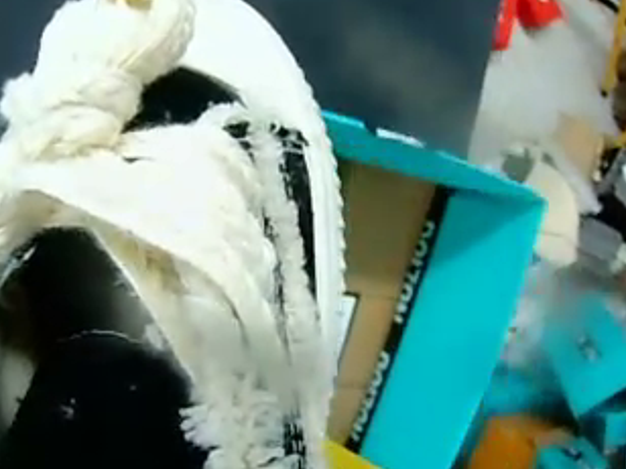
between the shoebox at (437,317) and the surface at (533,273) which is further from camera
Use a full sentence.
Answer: Between the shoebox at (437,317) and the surface at (533,273), the object deeper in the scene is the surface at (533,273).
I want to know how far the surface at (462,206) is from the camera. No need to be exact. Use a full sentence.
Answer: The distance between the lens and the surface at (462,206) is 0.42 m.
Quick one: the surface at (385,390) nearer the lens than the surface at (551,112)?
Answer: yep
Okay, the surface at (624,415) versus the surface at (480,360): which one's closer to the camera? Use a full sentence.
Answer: Of the surface at (480,360) and the surface at (624,415), the one nearer the lens is the surface at (480,360).
